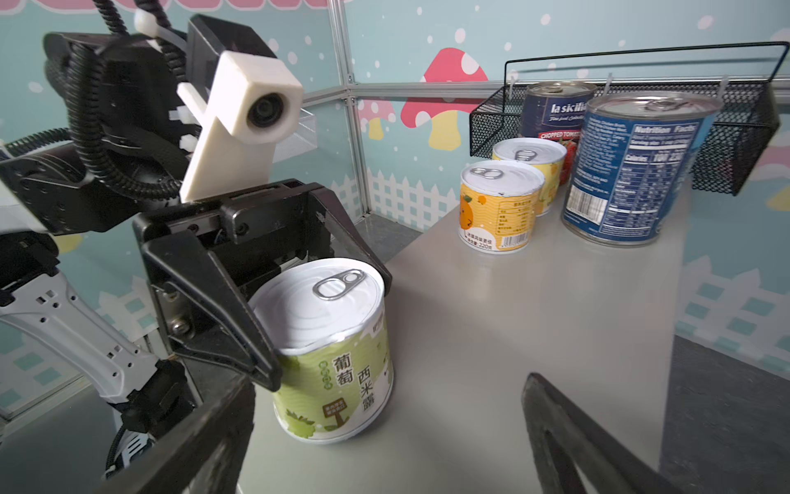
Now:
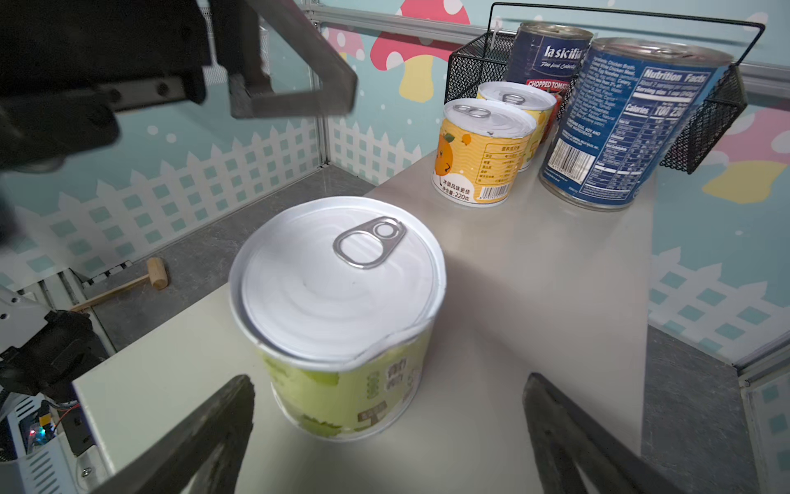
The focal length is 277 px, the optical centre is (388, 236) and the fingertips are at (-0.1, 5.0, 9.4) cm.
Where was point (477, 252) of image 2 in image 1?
[499, 294]
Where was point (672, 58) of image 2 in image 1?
[659, 114]
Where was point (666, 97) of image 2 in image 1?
[661, 146]
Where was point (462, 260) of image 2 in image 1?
[484, 300]
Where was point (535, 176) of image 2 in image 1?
[559, 217]
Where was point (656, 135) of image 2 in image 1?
[661, 178]
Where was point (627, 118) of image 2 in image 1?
[629, 166]
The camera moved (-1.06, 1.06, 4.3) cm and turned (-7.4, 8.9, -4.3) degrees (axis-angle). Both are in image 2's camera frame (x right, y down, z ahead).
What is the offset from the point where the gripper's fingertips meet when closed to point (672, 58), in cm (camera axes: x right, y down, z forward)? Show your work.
Same point in image 1: (659, 114)
Lens distortion: small
Without the rotation = (659, 114) rotated by (7.4, -8.9, 4.3) degrees = (606, 106)
Shift in x = 606 - 672 = -66 px
Pixels from centre = 606 - 388 = 218 px
Depth = (focal length * move right - pixels from centre * move ahead) / shift = (277 * (-1.06) - 218 * 4.3) / (-66) = (-293.62 - 937.4) / (-66) = -1231.02 / (-66) = 18.7 cm
Right of the camera: about 19.3 cm
Down from the camera: about -11.3 cm
Offset = (right, down, depth) - fingertips = (19.3, -11.3, 18.7) - (-0.1, 5.0, 9.4) = (19.4, -16.3, 9.3) cm
Between the fingers? no
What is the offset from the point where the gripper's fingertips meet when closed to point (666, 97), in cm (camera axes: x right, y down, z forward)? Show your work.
Same point in image 1: (661, 146)
Lens distortion: small
Without the rotation = (661, 146) rotated by (7.4, -8.9, 4.3) degrees = (602, 137)
Shift in x = 602 - 666 = -64 px
Pixels from centre = 602 - 388 = 214 px
Depth = (focal length * move right - pixels from centre * move ahead) / shift = (277 * (-1.06) - 214 * 4.3) / (-64) = (-293.62 - 920.2) / (-64) = -1213.82 / (-64) = 19.0 cm
Right of the camera: about 19.2 cm
Down from the camera: about -8.9 cm
Offset = (right, down, depth) - fingertips = (19.2, -8.9, 19.0) - (-0.1, 5.0, 9.4) = (19.3, -13.9, 9.6) cm
Between the fingers? no
